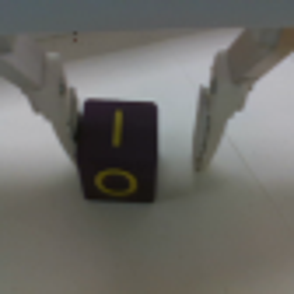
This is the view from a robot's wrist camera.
So how long's the purple block @ column 120, row 152? Tell me briefly.
Answer:
4.4 cm.
How wide should I open the fingers to get around the purple block @ column 120, row 152? Tell me briefly.
Answer:
Around 3.0 cm, I'd say.
What's the depth to the purple block @ column 120, row 152? Tell me briefly.
Answer:
About 14.1 cm from the camera.
